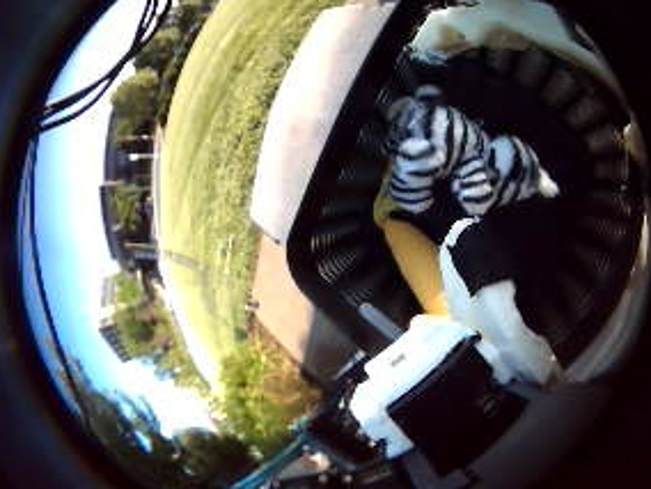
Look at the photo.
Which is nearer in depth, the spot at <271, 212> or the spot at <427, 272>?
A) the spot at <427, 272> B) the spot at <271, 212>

A)

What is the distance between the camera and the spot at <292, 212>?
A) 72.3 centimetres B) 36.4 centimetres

B)

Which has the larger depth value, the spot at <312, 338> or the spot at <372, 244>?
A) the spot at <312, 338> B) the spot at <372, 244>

A)

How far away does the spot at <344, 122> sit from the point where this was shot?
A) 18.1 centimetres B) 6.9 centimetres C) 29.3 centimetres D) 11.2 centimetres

D)

